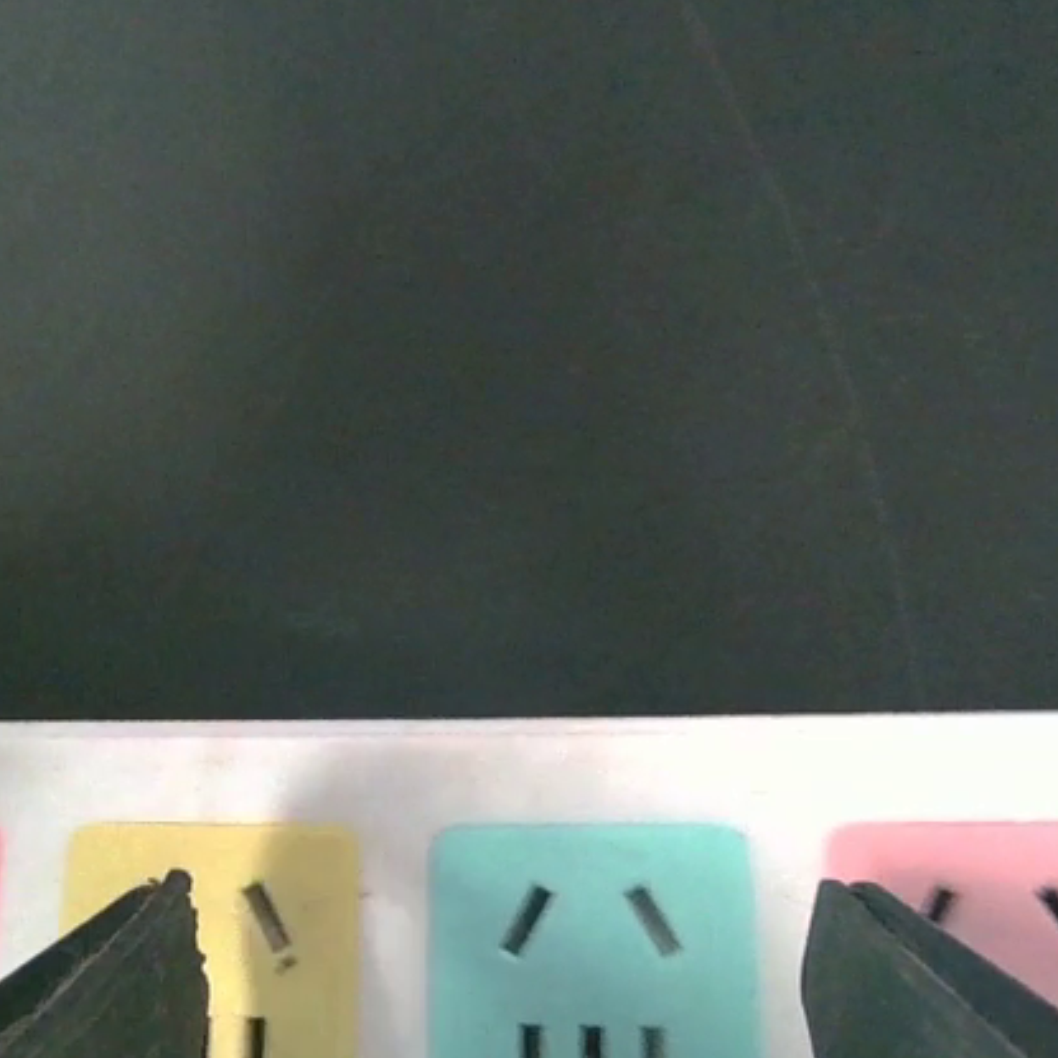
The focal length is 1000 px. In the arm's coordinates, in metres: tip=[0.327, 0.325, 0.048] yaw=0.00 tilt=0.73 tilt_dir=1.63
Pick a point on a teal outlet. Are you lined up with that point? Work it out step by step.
Teal outlet: pixel (591, 944)
Spot straight below the gripper: (510, 930)
Error right in the picture: about 0.009 m
Error up in the picture: about -0.001 m
Picture right, in the arm's axes = (cos(yaw), sin(yaw)) = (cos(0.00), sin(0.00)) = (1.000, 0.000)
Picture up, in the arm's axes = (-sin(yaw), cos(yaw)) = (0.000, 1.000)
Move = error right * picture right + error up * picture up = 0.009 * (1.000, 0.000) + (-0.001) * (0.000, 1.000) = (0.009, -0.001) m
Goal = tip + move = (0.327, 0.325) + (0.009, -0.001) = (0.336, 0.324) m
Length of the move = sqrt(0.009^2 + (-0.001)^2) = 0.009 m
Lined up (within 0.02 m)? 0.009 < 0.02, so yes
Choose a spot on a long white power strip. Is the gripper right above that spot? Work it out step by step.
Long white power strip: pixel (550, 982)
Spot straight below the gripper: (510, 930)
Error right in the picture: about 0.005 m
Error up in the picture: about -0.005 m
Picture right, in the arm's axes = (cos(yaw), sin(yaw)) = (cos(0.00), sin(0.00)) = (1.000, 0.000)
Picture up, in the arm's axes = (-sin(yaw), cos(yaw)) = (0.000, 1.000)
Move = error right * picture right + error up * picture up = 0.005 * (1.000, 0.000) + (-0.005) * (0.000, 1.000) = (0.005, -0.005) m
Goal = tip + move = (0.327, 0.325) + (0.005, -0.005) = (0.332, 0.320) m
Length of the move = sqrt(0.005^2 + (-0.005)^2) = 0.007 m
Lined up (within 0.02 m)? 0.007 < 0.02, so yes
